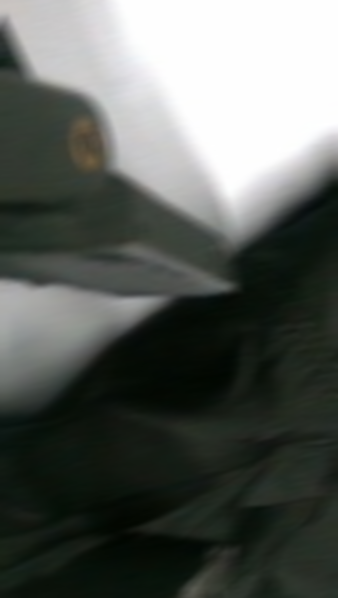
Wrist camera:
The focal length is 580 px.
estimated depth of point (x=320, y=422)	100 mm
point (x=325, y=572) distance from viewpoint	165 mm
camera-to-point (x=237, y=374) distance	94 mm
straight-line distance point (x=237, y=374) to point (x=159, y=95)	47 mm
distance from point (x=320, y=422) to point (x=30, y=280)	56 mm
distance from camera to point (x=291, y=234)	99 mm
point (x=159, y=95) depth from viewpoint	99 mm
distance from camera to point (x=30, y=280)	101 mm
